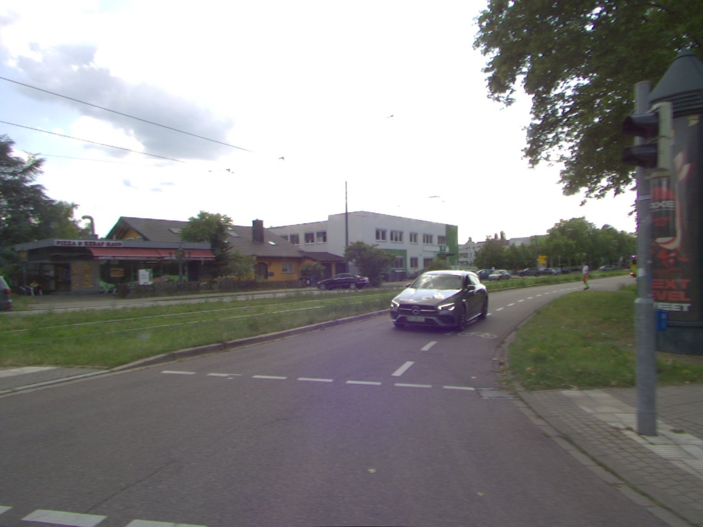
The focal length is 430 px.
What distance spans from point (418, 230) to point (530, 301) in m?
51.2

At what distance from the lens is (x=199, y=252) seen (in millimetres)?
37818

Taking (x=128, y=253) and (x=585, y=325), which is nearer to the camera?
(x=585, y=325)

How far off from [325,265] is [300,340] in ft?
143

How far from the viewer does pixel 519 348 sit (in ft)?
24.9

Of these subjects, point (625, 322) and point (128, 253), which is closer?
point (625, 322)

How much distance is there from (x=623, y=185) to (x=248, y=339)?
20.2 m

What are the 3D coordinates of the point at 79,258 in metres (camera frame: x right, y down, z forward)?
(-20.91, -0.34, 33.65)

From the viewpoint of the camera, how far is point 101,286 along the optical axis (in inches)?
1326

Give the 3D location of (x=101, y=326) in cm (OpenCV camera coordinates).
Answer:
(-714, 173, 1248)

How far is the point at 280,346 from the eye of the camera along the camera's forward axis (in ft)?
28.1

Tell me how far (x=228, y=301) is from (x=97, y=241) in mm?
18484

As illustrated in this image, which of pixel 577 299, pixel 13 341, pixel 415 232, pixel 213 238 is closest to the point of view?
pixel 13 341

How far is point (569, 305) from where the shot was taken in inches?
590

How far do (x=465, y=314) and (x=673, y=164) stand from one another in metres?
7.43

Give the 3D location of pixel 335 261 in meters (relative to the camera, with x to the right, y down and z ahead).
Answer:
(-1.97, -0.23, 54.17)

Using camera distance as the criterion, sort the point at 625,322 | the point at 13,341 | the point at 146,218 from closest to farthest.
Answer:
the point at 13,341, the point at 625,322, the point at 146,218

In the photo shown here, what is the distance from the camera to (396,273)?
56.9m

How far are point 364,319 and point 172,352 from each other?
6465mm

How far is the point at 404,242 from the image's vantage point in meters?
66.5

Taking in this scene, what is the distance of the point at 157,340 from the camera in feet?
30.2

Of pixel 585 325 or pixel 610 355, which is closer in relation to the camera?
pixel 610 355

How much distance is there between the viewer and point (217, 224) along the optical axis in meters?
39.6
